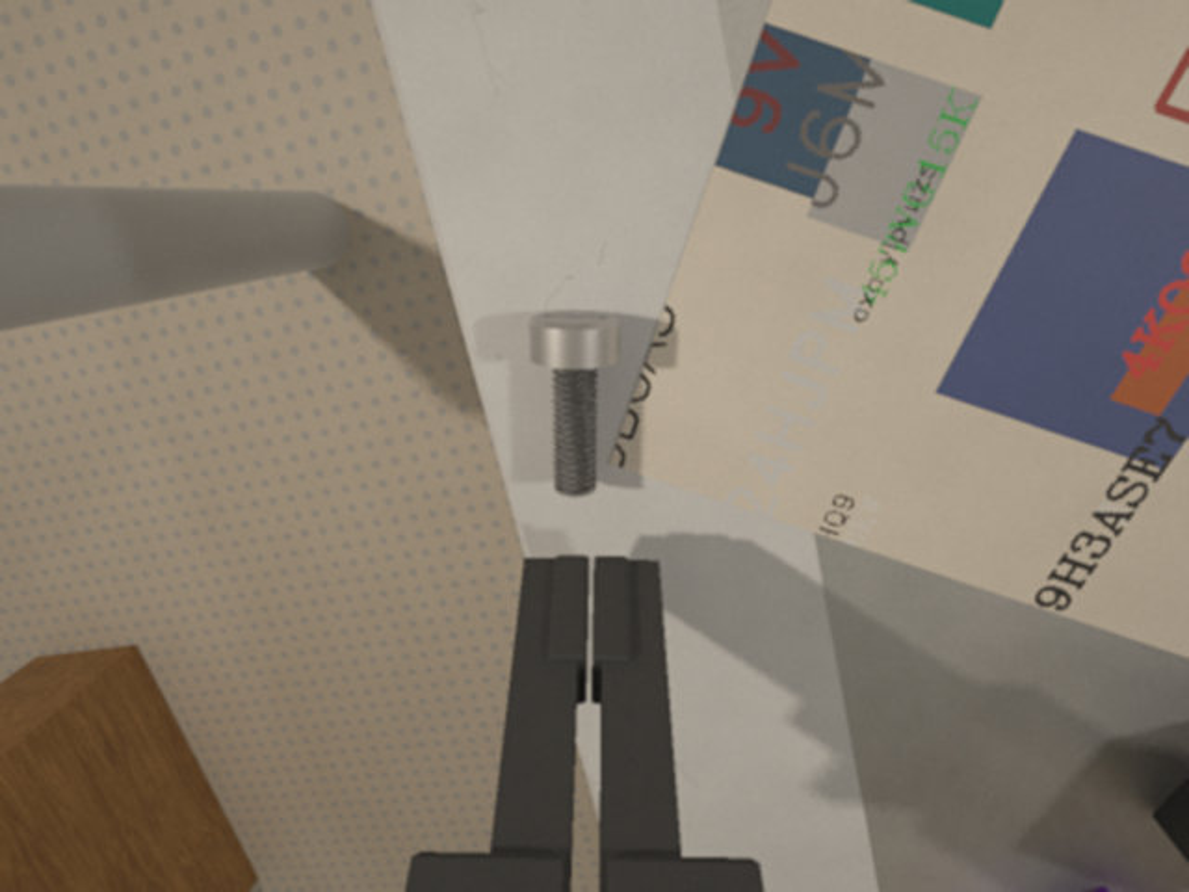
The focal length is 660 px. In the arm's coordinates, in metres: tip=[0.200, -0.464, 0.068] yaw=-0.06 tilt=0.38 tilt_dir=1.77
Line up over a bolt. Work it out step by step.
Bolt: pixel (574, 387)
Going straight down, the gripper lands at: (601, 533)
Error right in the image ≈ -0.005 m
Error up in the image ≈ 0.041 m
Image right, in the arm's axes = (cos(yaw), sin(yaw)) = (cos(-0.06), sin(-0.06)) = (0.998, -0.060)
Image up, in the arm's axes = (-sin(yaw), cos(yaw)) = (0.060, 0.998)
Move = error right × image right + error up × image up = -0.005 × (0.998, -0.060) + 0.041 × (0.060, 0.998) = (-0.003, 0.041) m
Goal = tip + move = (0.200, -0.464) + (-0.003, 0.041) = (0.197, -0.423) m
Length of the move = √((-0.003)² + 0.041²) = 0.041 m
Lined up before moving (within 0.02 m)? 0.041 ≥ 0.02, so no
